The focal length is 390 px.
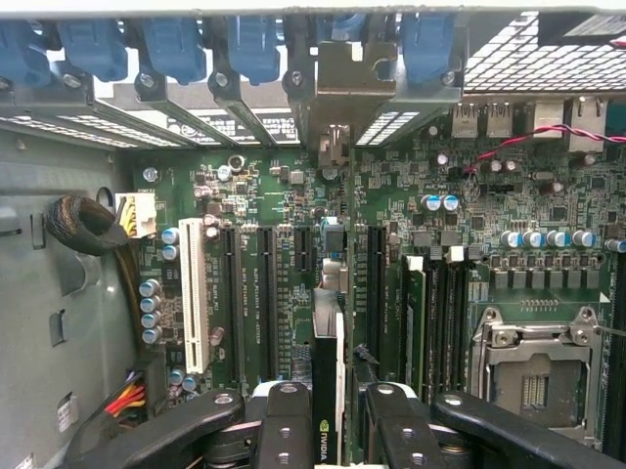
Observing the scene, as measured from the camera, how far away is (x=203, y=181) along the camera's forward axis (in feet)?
0.705

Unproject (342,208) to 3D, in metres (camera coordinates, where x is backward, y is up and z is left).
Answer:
(-0.216, 0.017, -0.017)

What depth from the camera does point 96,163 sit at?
19.1 cm

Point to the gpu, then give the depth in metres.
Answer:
(329, 371), 0.124 metres

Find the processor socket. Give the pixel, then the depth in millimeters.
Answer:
(533,377), 224 millimeters

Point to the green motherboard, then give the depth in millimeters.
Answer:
[275, 206], 217 millimeters

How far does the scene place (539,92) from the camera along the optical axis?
0.175 metres

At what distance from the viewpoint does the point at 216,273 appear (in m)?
0.219

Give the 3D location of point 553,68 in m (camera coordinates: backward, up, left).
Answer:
(-0.141, 0.063, -0.089)

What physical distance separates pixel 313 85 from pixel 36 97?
0.076m

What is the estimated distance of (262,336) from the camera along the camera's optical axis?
22.3 cm

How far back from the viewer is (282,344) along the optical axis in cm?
22.5

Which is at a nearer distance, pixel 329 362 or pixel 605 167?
pixel 329 362

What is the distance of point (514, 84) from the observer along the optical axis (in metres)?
0.164

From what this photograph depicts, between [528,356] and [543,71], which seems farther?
[528,356]

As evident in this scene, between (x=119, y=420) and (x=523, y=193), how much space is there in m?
0.244

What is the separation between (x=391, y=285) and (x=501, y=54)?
0.427 feet

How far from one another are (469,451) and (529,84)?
0.147 meters

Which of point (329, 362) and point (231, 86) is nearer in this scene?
point (231, 86)

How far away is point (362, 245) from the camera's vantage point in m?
0.217
